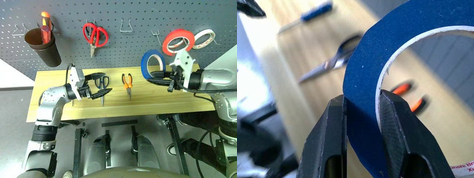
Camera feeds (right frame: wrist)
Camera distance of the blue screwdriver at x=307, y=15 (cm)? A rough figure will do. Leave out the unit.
42
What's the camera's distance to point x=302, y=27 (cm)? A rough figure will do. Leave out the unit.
41
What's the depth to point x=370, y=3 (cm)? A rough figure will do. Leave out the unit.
43
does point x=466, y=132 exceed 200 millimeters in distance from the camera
Yes
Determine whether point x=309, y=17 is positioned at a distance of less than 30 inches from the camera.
Yes
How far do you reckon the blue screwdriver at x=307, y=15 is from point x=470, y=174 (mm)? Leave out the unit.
430
